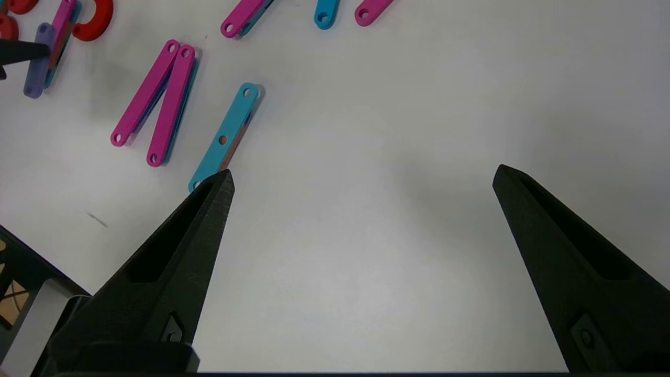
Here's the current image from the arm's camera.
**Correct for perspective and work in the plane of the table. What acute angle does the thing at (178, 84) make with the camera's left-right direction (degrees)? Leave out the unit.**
72

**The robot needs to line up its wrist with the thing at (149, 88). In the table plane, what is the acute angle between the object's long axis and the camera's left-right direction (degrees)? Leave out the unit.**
51

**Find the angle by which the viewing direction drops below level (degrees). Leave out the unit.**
71

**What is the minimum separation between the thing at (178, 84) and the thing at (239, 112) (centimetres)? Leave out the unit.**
4.5

